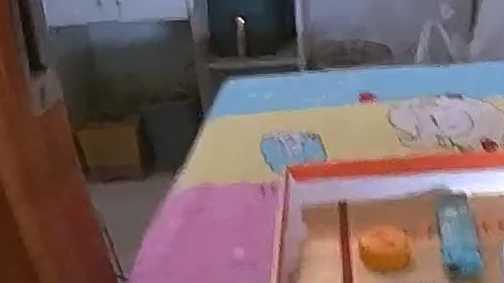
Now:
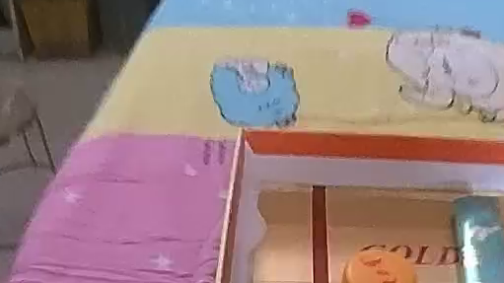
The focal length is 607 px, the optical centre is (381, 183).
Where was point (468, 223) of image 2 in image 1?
[447, 210]
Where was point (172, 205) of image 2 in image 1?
[242, 222]
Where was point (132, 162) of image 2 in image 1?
[211, 200]
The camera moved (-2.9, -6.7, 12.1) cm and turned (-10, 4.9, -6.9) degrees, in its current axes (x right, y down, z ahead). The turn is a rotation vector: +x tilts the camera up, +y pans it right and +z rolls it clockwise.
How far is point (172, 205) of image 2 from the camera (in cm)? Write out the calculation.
In image 1: (242, 222)
Lens distortion: too large to triangulate
Depth by eye ~ 26.9 cm
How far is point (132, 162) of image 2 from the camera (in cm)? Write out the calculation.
In image 1: (211, 200)
Lens distortion: too large to triangulate
Depth by eye ~ 28.5 cm
